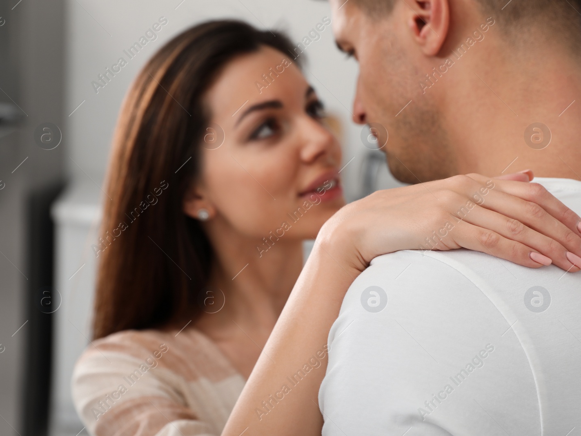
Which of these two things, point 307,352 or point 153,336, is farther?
point 153,336

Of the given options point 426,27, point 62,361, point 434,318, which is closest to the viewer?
point 434,318

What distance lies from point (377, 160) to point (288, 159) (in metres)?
0.82

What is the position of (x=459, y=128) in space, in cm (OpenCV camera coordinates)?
(21, -11, 64)

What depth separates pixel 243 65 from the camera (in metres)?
1.15

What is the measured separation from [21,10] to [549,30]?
155 cm

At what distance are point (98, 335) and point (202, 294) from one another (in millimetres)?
255

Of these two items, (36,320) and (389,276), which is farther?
(36,320)

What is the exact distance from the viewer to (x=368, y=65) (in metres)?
0.75

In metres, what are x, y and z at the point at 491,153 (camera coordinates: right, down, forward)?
(0.23, -0.07, 0.60)

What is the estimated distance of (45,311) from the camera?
1.84 m

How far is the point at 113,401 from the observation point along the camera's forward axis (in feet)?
3.26

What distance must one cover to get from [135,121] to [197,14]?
2.77 ft

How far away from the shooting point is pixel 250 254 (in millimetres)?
1244

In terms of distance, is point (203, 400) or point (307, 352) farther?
point (203, 400)

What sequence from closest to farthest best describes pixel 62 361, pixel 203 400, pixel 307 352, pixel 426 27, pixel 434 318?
pixel 434 318 → pixel 307 352 → pixel 426 27 → pixel 203 400 → pixel 62 361

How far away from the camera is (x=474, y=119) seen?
62 centimetres

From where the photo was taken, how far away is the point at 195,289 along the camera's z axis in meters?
1.23

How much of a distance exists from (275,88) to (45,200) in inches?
44.0

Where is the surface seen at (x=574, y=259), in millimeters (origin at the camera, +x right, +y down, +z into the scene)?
(243, 35, 443)

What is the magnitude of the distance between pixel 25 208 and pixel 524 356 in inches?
66.4

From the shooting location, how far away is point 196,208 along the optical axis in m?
1.21

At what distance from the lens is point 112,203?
117 cm
